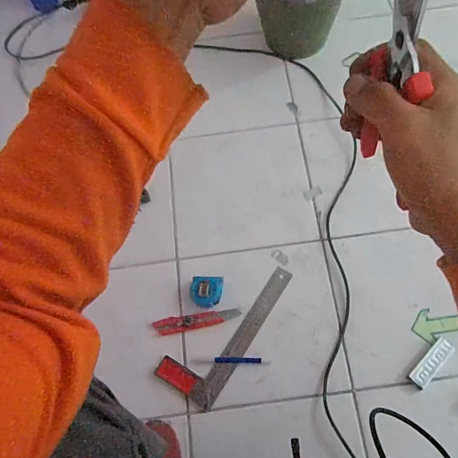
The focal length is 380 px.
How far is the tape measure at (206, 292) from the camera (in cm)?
73.4
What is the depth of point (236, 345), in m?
0.72
